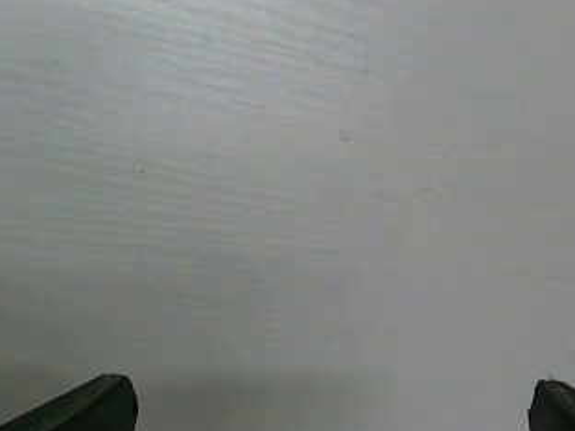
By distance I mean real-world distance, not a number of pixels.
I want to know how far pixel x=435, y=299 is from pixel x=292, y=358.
Just about 5.7 centimeters.

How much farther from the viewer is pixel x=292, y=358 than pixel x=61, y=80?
3.5 centimeters behind.

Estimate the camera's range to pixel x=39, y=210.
21.5 centimeters.

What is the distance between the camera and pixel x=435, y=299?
It's about 25.7 centimeters away.

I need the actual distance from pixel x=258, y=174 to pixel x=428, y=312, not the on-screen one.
~8.1 centimeters

